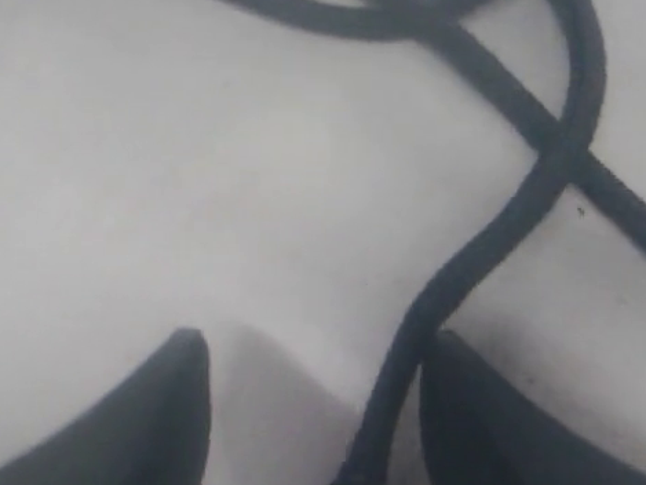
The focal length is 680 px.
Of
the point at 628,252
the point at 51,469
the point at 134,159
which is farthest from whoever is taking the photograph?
the point at 134,159

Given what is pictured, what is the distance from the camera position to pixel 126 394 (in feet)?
0.30

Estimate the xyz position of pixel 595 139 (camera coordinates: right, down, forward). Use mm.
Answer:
(53, -20, 132)

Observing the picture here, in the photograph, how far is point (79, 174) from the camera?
0.16 m

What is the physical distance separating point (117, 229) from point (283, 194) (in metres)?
0.04

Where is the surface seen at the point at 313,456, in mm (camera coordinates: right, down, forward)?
(-2, 41, 134)

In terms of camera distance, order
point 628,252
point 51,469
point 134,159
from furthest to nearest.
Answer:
point 134,159 > point 628,252 > point 51,469

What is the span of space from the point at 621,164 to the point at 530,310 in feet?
0.11

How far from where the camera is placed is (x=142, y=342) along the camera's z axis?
0.477ft

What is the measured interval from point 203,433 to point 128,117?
2.86 inches

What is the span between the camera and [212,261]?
0.477ft

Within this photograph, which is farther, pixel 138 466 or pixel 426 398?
pixel 426 398

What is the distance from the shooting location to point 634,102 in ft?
0.43

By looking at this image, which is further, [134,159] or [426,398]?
[134,159]

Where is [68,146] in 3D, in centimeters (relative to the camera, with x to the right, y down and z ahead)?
(-5.9, -2.2, 15.8)

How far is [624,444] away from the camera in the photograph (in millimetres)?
123

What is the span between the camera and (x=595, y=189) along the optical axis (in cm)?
13.0

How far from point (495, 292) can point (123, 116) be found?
0.09 meters

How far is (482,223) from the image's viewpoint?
5.30 inches

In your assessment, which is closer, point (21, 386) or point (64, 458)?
point (64, 458)

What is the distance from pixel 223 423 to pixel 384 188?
5.8 cm

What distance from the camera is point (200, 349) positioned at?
0.13 m
